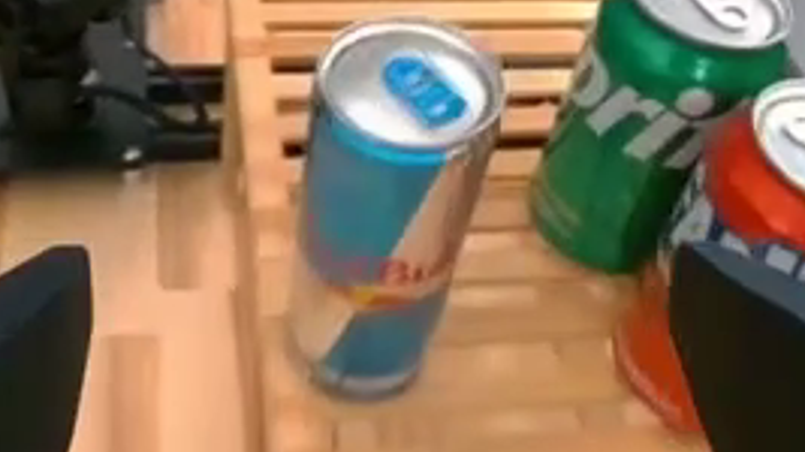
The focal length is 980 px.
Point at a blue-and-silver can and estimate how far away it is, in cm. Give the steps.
Pixel: (393, 212)
Edges: (300, 191), (468, 225)
Size in the image = sqrt((468 - 300)^2 + (225 - 191)^2) = 171 px
True size ≈ 4.9 cm
Depth = focal length * true size / size in the image = 980 * 4.9 / 171 = 28.1 cm
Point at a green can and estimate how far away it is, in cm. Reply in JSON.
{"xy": [655, 122], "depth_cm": 32.6}
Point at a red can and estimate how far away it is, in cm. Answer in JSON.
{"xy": [791, 242], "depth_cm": 26.8}
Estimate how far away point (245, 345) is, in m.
0.546
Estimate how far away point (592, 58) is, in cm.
34.0
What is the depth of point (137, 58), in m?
0.660
